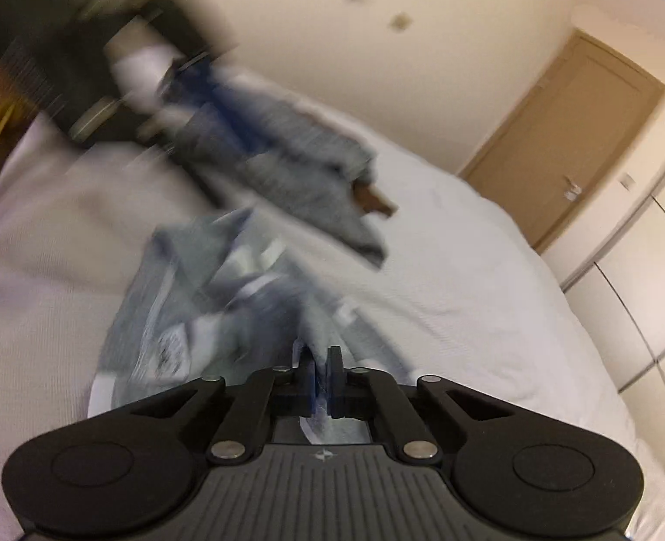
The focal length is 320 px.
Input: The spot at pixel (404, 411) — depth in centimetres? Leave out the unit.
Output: 7
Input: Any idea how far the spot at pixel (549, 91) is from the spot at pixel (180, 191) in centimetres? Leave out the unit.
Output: 232
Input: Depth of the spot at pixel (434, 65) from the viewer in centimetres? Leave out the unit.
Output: 143
